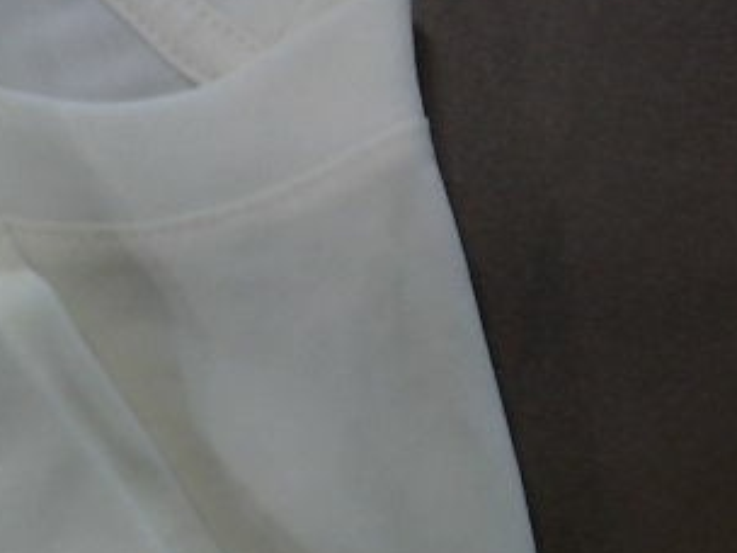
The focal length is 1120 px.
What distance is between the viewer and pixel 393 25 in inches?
6.71

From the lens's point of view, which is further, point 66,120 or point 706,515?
point 66,120

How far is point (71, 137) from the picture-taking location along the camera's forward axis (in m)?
0.18

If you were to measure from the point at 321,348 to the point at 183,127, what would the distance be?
0.136 ft

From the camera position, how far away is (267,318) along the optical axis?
0.17 m

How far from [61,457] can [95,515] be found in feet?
0.04

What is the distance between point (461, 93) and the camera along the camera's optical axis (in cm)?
16.7

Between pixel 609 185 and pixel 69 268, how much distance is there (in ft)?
0.28

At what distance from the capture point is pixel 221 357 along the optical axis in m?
0.17

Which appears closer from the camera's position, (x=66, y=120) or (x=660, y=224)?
(x=660, y=224)

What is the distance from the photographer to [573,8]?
0.542ft

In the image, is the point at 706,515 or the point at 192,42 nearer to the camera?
the point at 706,515

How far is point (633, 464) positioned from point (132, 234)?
0.08 m

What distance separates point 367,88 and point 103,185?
4.5cm

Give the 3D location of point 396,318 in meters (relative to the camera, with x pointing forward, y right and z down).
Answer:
(0.164, 0.004, 0.006)

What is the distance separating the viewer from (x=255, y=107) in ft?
0.57

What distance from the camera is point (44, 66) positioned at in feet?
0.60

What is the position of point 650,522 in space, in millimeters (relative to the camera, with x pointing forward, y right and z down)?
(153, 38, 33)

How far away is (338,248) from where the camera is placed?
0.17 m

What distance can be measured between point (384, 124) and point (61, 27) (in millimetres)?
57

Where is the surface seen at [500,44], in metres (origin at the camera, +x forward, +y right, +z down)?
(0.167, 0.019, -0.034)
